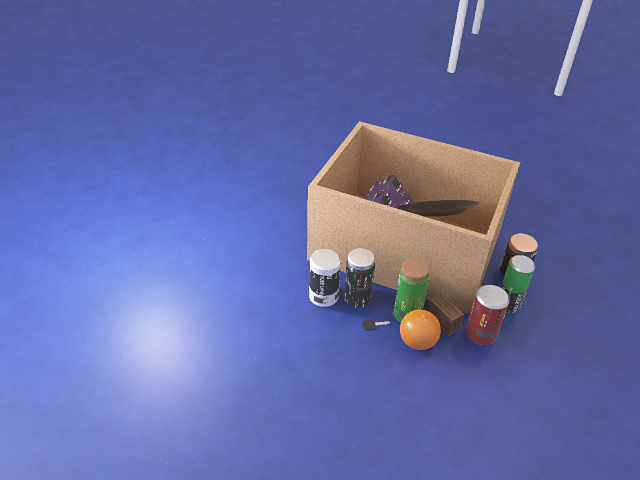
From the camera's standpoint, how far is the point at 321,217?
1341 mm

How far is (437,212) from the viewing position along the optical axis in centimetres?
133.3

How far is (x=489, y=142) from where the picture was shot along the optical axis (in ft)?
6.07

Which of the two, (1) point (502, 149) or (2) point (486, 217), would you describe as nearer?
(2) point (486, 217)

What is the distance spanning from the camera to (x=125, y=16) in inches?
98.32

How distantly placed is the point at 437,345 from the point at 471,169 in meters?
0.44

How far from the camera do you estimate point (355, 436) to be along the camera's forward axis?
3.631ft

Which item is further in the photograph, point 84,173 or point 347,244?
point 84,173

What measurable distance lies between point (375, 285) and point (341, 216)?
7.58 inches

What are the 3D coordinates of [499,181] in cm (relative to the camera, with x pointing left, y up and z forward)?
(-42.5, 13.9, 142.6)

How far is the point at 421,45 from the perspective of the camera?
7.727ft

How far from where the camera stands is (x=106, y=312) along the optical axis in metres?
1.31

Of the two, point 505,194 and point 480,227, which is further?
point 480,227

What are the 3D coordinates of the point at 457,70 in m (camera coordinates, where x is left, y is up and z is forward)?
(-0.503, 0.621, 2.204)

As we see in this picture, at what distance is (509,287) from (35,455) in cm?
97.7

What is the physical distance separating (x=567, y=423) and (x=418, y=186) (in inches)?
26.06

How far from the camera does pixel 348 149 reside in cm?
144.5
